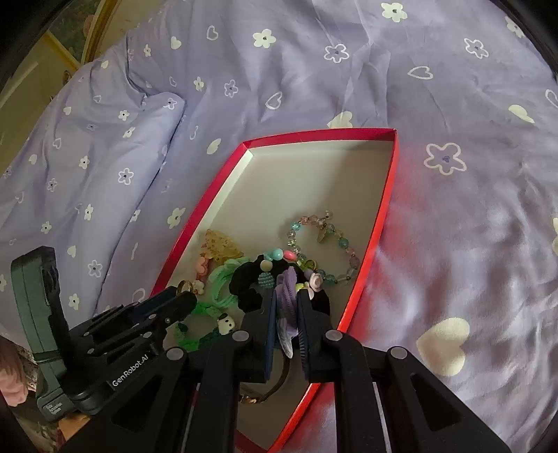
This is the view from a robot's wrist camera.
> Is the point at column 223, row 169 farther from the camera than the point at column 124, row 184, or is it the other way around?
The point at column 124, row 184 is further.
> The point at column 259, row 95 and the point at column 321, row 122: which of them is farther from the lens?
My answer is the point at column 259, row 95.
> Which object has the greater depth, the point at column 394, row 92 or the point at column 378, row 198?
The point at column 394, row 92.
